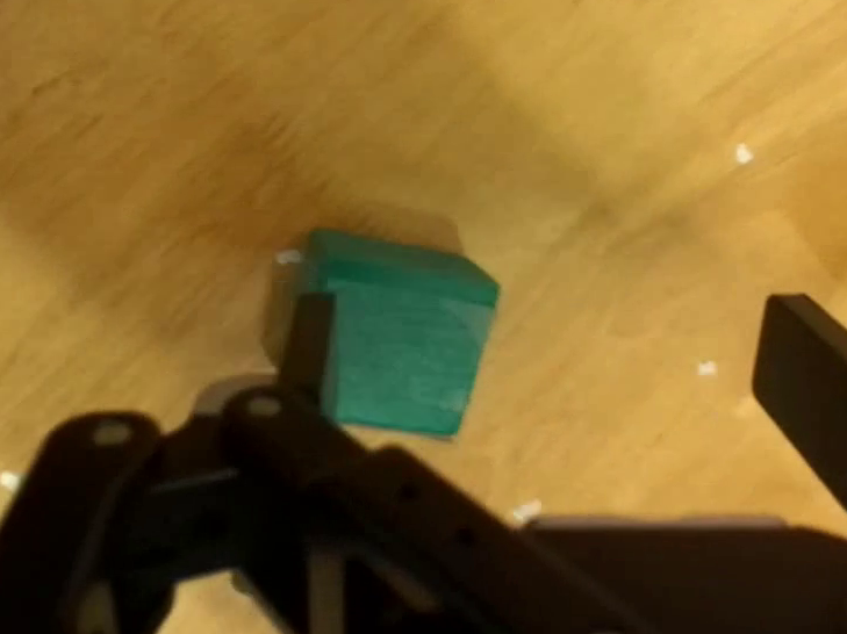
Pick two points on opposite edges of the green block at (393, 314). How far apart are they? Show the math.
True size ≈ 4.1 cm
Edges: (372, 425), (407, 245)
Size in pixels = √((407 − 372)² + (425 − 245)²) = 183 px
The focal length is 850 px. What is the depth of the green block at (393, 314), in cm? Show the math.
Distance from the camera = focal length × true size / size in pixels = 850 × 4.1 / 183 = 19.0 cm
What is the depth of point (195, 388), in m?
0.20
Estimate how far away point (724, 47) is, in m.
0.21
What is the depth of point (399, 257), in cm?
19.0
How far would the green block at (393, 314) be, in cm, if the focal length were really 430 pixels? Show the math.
Distance from the camera = focal length × true size / size in pixels = 430 × 4.1 / 183 = 9.6 cm
